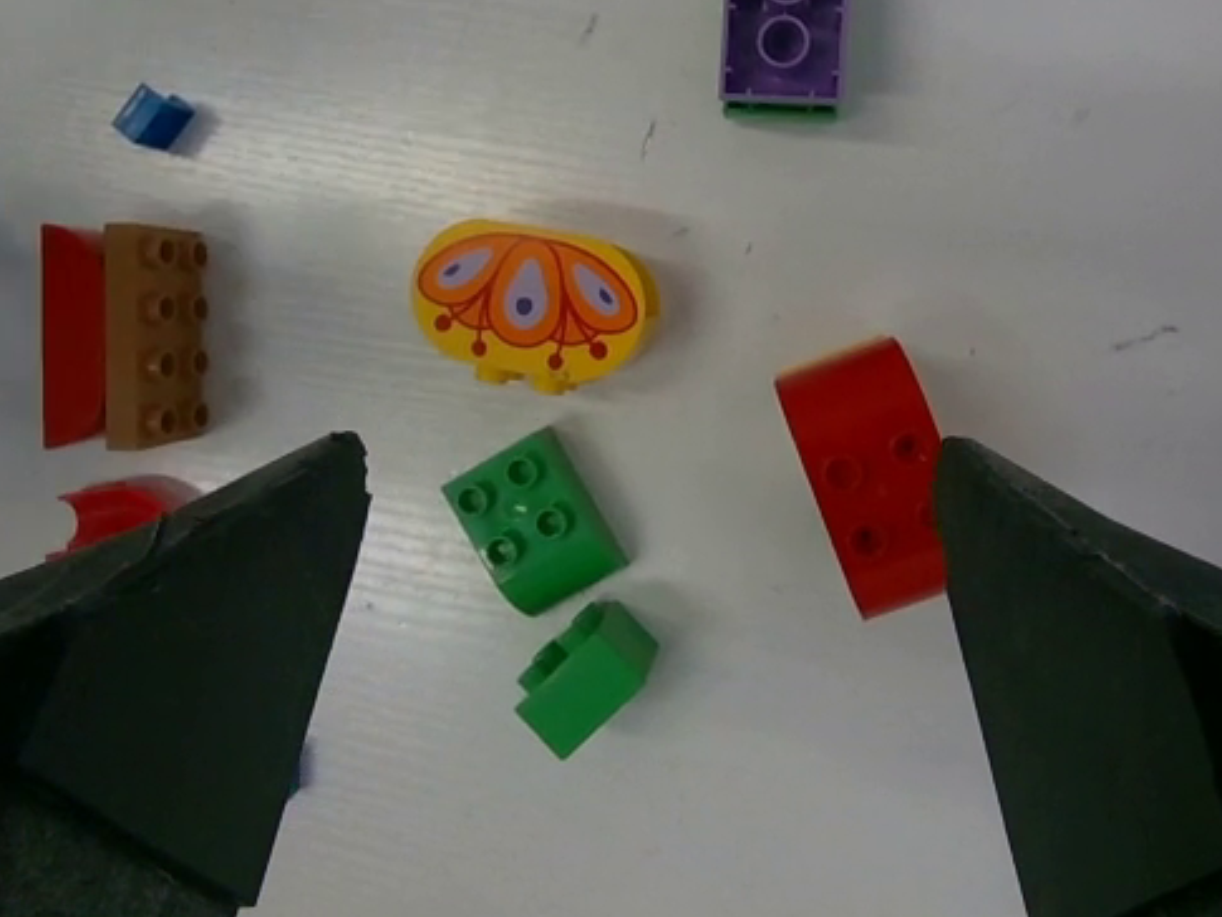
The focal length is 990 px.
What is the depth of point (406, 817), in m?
0.300
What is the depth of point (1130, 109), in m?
0.273
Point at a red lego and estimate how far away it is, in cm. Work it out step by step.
Location: (857, 416)
Edges: (837, 357), (925, 598)
Apparent span = √((925 − 837)² + (598 − 357)²) = 257 px
True span ≈ 6.0 cm
Distance = focal length × true span ÷ apparent span = 990 × 6.0 ÷ 257 = 23.1 cm
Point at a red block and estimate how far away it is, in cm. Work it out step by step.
Location: (69, 253)
Edges: (73, 230), (73, 442)
Apparent span = 442 − 230 = 212 px
True span ≈ 5.9 cm
Distance = focal length × true span ÷ apparent span = 990 × 5.9 ÷ 212 = 27.6 cm
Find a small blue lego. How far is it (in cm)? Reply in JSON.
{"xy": [152, 119], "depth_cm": 28.7}
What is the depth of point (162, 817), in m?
0.093
